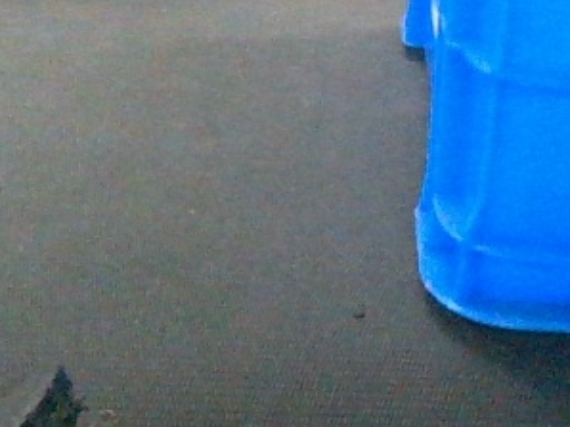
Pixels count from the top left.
**I need to know which of pixel <60, 322> and pixel <500, 403> is farther from the camera.**
pixel <60, 322>

**How much distance lies between pixel <85, 288> and pixel <297, 203>, point to point? Measure in cm. Number only.**
9.4

**Is pixel <85, 288> nearer the camera than pixel <383, 8> is? (Y/N)**
Y

**what depth is pixel <104, 148> at
Measure in cm. Number only.**
37.5

**Can you tell how far pixel <81, 79> is from the camera? Measure in cm. Number only.**
45.4

**Work out how far pixel <297, 203> is from the camera's viewpoint. Measure in cm. Number only.**
32.6

